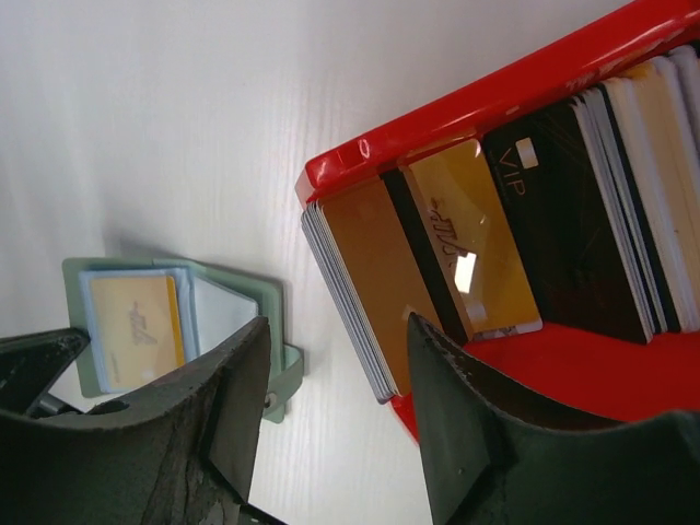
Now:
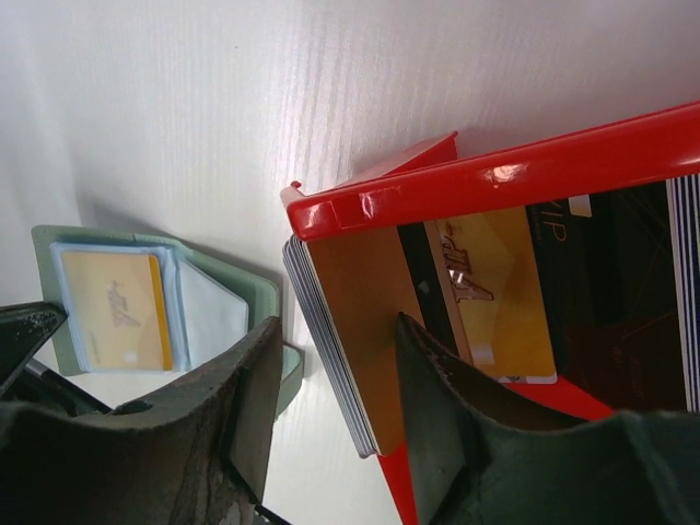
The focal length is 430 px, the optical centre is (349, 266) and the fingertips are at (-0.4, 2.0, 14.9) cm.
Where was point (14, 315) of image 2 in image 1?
[45, 338]
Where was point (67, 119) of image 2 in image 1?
[99, 164]
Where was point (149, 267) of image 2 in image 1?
[166, 286]
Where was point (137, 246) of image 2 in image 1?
[155, 269]
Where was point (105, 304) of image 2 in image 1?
[126, 325]
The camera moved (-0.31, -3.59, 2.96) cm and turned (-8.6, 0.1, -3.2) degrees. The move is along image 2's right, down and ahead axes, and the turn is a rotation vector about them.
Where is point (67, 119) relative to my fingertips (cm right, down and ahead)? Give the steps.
In image 1: (99, 164)
Lens distortion: small
Without the rotation = (99, 164) rotated by (8.6, -0.1, 3.2) degrees = (93, 78)
Parallax in y = 78 − 119 = -41 px
Pixels from centre = 78 − 266 = -188 px
Depth = (focal length × move down − pixels from centre × move ahead) / parallax = (430 × (-3.59) − (-188) × 2.96) / (-41) = (-1543.7 − (-556.48)) / (-41) = -987.22 / (-41) = 24.1 cm
Right of the camera ≈ -16.1 cm
Down from the camera ≈ -8.3 cm
Offset = (right, down, depth) − fingertips = (-16.1, -8.3, 24.1) − (-0.4, 2.0, 14.9) = (-15.7, -10.3, 9.2) cm
If I closed now, would that point be between the fingertips? no
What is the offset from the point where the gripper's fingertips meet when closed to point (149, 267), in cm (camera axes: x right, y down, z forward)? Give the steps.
In image 1: (166, 286)
Lens distortion: small
Without the rotation = (166, 286) rotated by (8.6, -0.1, 3.2) degrees = (165, 211)
Parallax in y = 211 − 267 = -56 px
Pixels from centre = 211 − 266 = -55 px
Depth = (focal length × move down − pixels from centre × move ahead) / parallax = (430 × (-3.59) − (-55) × 2.96) / (-56) = (-1543.7 − (-162.8)) / (-56) = -1380.9 / (-56) = 24.7 cm
Right of the camera ≈ -11.6 cm
Down from the camera ≈ 0.1 cm
Offset = (right, down, depth) − fingertips = (-11.6, 0.1, 24.7) − (-0.4, 2.0, 14.9) = (-11.2, -1.9, 9.8) cm
If I closed now, would that point be between the fingertips? no
